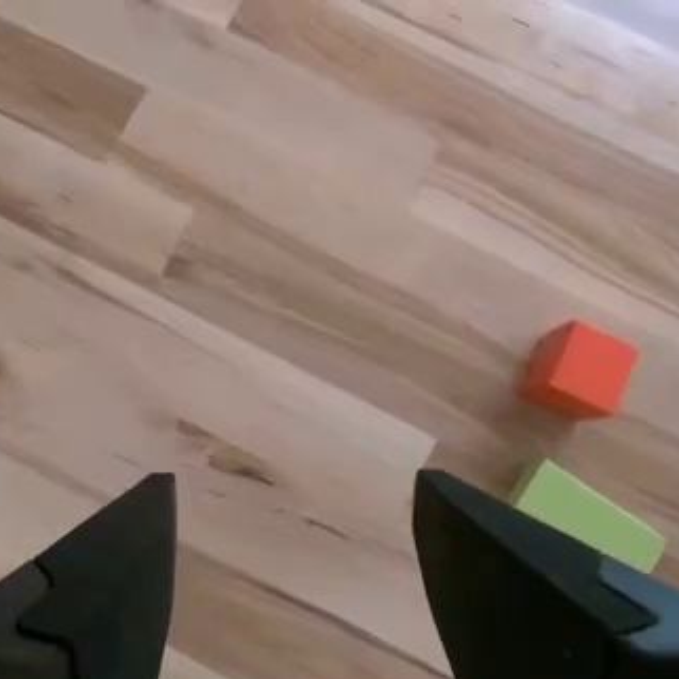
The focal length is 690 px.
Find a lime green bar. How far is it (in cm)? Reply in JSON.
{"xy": [551, 494], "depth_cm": 28.4}
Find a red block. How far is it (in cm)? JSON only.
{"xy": [585, 361], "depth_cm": 27.6}
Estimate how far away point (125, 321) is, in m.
0.310
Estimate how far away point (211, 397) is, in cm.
30.5
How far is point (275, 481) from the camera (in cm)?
30.0
